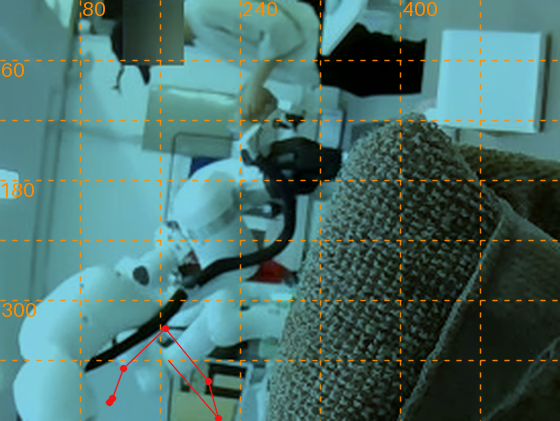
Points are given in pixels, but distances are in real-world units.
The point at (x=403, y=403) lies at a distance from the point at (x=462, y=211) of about three centimetres.
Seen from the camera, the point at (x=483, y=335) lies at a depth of eleven centimetres.
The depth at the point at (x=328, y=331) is eleven centimetres.
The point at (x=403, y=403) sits eleven centimetres from the camera.
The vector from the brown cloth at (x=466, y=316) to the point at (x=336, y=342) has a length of two centimetres.
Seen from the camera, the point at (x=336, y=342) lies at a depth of eleven centimetres.
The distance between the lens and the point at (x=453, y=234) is eleven centimetres.
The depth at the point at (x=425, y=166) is eleven centimetres.
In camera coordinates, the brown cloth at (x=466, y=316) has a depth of eleven centimetres.
